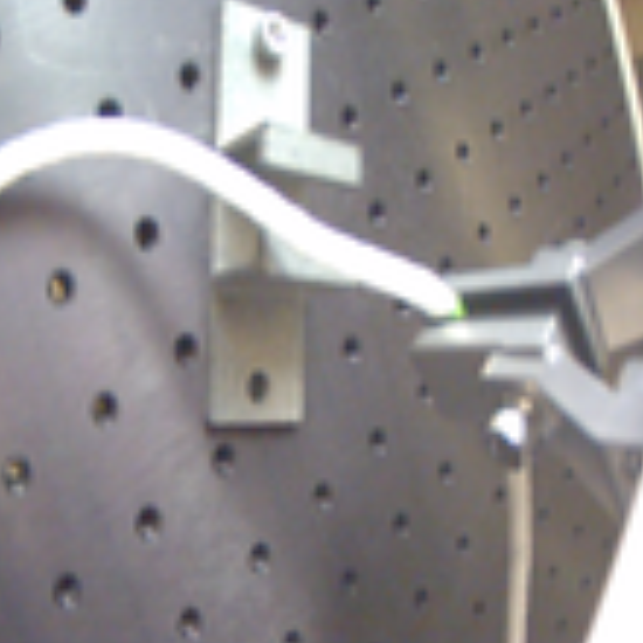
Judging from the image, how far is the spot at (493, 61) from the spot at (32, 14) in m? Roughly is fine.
0.18
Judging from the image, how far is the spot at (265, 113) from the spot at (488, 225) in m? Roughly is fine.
0.11
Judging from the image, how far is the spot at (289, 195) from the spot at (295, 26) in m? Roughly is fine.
0.04
